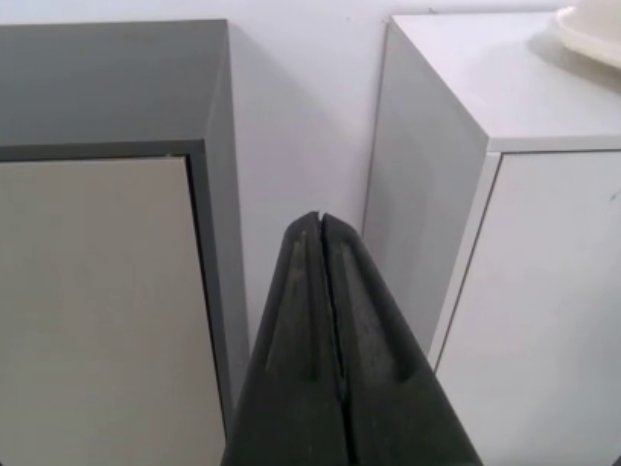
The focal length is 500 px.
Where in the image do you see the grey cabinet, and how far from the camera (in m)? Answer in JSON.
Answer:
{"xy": [25, 76], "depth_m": 0.358}

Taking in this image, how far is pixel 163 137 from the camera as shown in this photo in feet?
0.919

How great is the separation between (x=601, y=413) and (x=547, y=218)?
27.5cm

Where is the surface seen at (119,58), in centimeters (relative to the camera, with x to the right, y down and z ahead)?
(-15.0, -13.6, 38.9)

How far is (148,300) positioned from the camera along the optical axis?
13.51 inches

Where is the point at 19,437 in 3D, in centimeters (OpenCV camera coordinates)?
(-27.1, 19.0, 44.3)

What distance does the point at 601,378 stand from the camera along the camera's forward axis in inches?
17.85

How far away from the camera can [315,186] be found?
61.5cm

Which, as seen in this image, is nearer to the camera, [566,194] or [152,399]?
[566,194]

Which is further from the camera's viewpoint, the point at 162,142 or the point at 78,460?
the point at 78,460

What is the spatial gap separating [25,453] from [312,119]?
446 mm

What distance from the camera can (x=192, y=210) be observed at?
30.0 cm

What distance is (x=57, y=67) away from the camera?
37.3cm

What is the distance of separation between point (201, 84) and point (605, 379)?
42.0cm

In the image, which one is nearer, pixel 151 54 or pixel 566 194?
pixel 566 194

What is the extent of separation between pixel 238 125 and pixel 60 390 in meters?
0.320

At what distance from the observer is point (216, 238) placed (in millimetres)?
327

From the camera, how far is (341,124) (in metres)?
0.567
